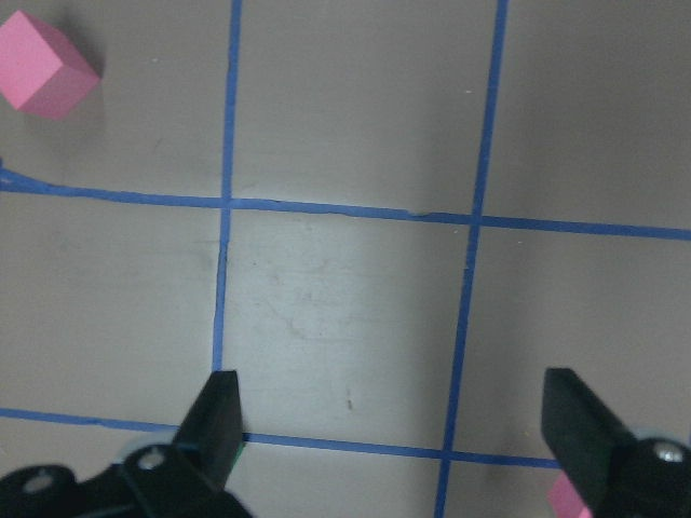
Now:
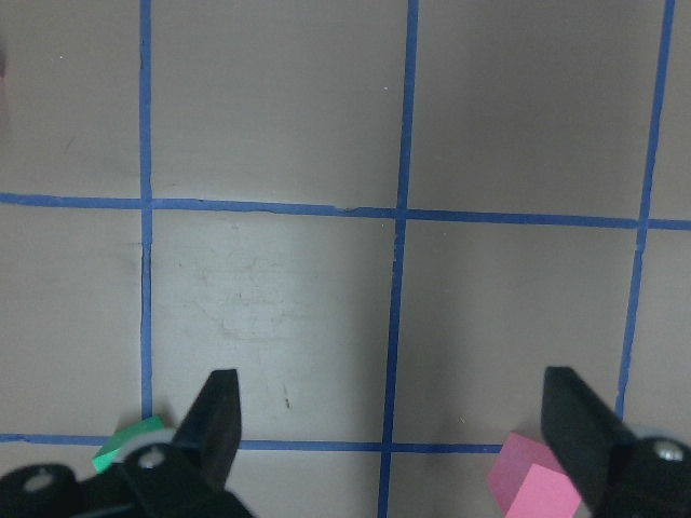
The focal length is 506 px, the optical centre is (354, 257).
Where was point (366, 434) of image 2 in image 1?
[426, 440]
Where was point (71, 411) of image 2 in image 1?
[144, 399]
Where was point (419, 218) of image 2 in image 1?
[494, 225]
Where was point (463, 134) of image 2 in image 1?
[542, 143]
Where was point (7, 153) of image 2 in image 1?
[99, 150]
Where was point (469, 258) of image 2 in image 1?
[541, 269]
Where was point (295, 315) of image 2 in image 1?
[363, 318]
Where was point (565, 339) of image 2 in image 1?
[638, 357]
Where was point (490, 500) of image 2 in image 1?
[551, 516]
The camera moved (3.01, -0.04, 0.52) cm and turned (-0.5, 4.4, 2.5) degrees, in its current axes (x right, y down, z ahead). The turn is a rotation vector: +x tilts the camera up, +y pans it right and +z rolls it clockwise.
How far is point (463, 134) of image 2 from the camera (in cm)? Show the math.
Same point in image 1: (542, 143)
Lens distortion: small
With the camera's turn undone = (542, 143) rotated by (0.5, -4.4, -2.5) degrees = (494, 134)
Disparity in x = 494 - 463 = 31 px
Pixels from centre = 494 - 354 = 140 px
Depth = (focal length * move right - pixels from centre * move ahead) / disparity = (506 * 3.01 - 140 * 0.52) / 31 = (1523.06 - 72.8) / 31 = 1450.26 / 31 = 46.8 cm
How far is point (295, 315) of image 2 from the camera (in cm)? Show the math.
Same point in image 1: (363, 318)
Lens distortion: small
With the camera's turn undone = (363, 318) rotated by (0.5, -4.4, -2.5) degrees = (327, 314)
Disparity in x = 327 - 295 = 32 px
Pixels from centre = 327 - 354 = -27 px
Depth = (focal length * move right - pixels from centre * move ahead) / disparity = (506 * 3.01 - (-27) * 0.52) / 32 = (1523.06 - (-14.04)) / 32 = 1537.1 / 32 = 48.0 cm
